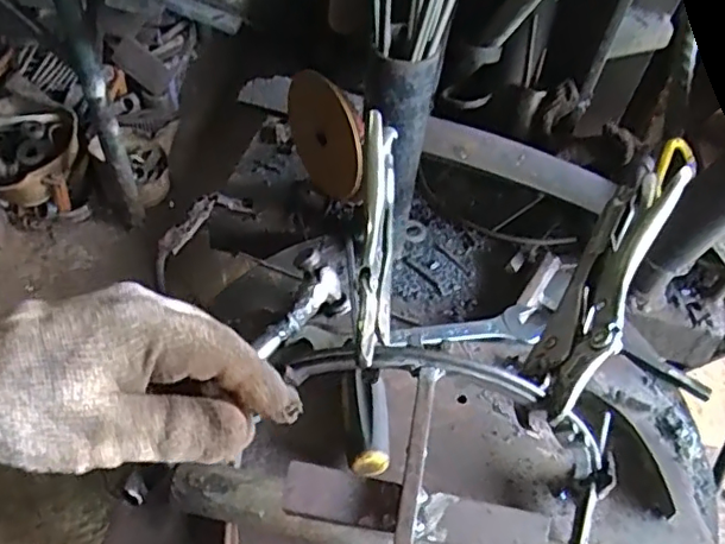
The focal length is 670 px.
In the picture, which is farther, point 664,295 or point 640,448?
point 664,295

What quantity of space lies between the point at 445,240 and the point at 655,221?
22.9 cm

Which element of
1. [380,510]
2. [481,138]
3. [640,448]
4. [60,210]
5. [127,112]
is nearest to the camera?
[380,510]

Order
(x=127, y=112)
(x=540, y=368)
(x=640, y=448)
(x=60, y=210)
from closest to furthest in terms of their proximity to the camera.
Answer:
(x=540, y=368) < (x=640, y=448) < (x=60, y=210) < (x=127, y=112)

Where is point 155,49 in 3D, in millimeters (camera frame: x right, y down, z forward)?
(-575, -618, 1867)

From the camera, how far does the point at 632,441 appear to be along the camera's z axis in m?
0.493

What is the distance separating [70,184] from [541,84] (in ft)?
4.001

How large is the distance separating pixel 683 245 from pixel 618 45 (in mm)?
283

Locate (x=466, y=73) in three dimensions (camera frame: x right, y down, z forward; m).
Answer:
(0.112, -0.214, 0.724)

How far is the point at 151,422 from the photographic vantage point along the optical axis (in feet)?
0.929

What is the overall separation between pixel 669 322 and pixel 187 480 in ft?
1.531

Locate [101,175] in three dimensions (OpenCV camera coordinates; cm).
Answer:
(-61.0, -22.6, 157.4)

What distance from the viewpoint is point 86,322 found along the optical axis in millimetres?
280

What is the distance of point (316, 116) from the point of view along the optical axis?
54.7 centimetres

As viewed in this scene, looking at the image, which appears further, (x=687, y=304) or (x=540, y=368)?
(x=687, y=304)

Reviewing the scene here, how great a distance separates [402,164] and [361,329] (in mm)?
184

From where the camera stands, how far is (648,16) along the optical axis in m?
0.746

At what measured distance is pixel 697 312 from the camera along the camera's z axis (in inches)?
25.68

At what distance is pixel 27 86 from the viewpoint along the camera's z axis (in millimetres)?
1624

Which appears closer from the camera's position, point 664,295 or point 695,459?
point 695,459

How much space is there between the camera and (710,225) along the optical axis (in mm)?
559

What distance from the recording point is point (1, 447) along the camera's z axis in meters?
0.268

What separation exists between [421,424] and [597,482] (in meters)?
0.156
